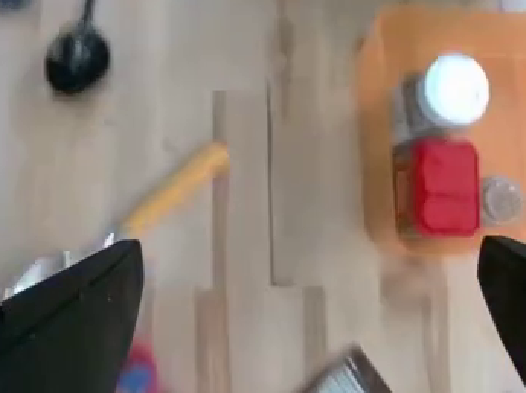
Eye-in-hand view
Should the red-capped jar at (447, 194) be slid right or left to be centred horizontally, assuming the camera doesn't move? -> Left.
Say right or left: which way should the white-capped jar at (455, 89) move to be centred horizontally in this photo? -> Left.
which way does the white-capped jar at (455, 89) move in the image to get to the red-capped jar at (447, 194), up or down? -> Down.
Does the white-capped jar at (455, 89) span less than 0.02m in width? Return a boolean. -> False
